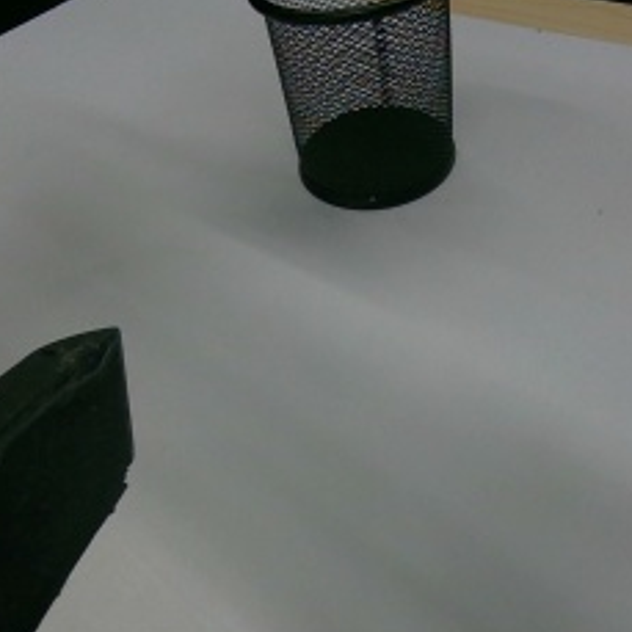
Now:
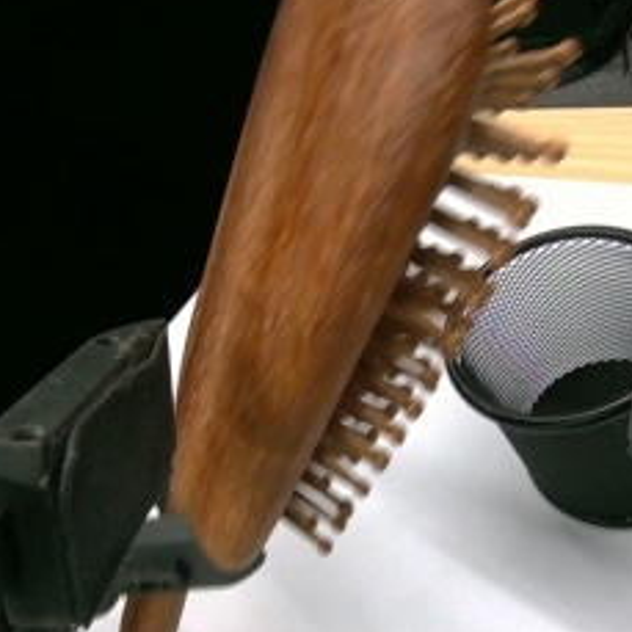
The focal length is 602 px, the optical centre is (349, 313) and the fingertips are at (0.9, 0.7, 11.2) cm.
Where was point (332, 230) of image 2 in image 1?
out of view
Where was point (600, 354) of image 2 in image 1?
[379, 100]
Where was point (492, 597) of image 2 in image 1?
[237, 251]
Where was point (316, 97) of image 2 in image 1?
out of view
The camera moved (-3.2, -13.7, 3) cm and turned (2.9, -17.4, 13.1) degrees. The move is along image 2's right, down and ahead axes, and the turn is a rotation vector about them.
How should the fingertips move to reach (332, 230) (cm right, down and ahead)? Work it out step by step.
In image 1: out of view, so can't triangulate
Depth ≈ 9.5 cm
Right of the camera = (x - centre x) × depth / focal length = (332 - 349) × 9.5 / 602 = -0.3 cm
Down from the camera = (y - centre y) × depth / focal length = (230 - 313) × 9.5 / 602 = -1.3 cm
From the fingertips = (right, down, depth) - fingertips = (-0.3, -1.3, 9.5) - (0.9, 0.7, 11.2) = (-1.2, -2.0, -1.7) cm
Between the fingers? no
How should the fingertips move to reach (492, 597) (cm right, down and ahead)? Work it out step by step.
In image 1: (237, 251)
Lens distortion: small
Without the rotation = (237, 251) rotated by (-2.9, 17.4, -13.1) degrees = (412, 288)
Shift in y = 288 - 597 = -309 px
Pixels from centre = 288 - 313 = -25 px
Depth = (focal length × move down - pixels from centre × move ahead) / shift = (602 × (-13.7) - (-25) × 3) / (-309) = (-8247.4 - (-75)) / (-309) = -8172.4 / (-309) = 26.4 cm
Right of the camera = (x - centre x) × depth / focal length = (492 - 349) × 26.4 / 602 = 6.3 cm
Down from the camera = (y - centre y) × depth / focal length = (597 - 313) × 26.4 / 602 = 12.5 cm
From the fingertips = (right, down, depth) - fingertips = (6.3, 12.5, 26.4) - (0.9, 0.7, 11.2) = (5.4, 11.8, 15.2) cm
Between the fingers? no
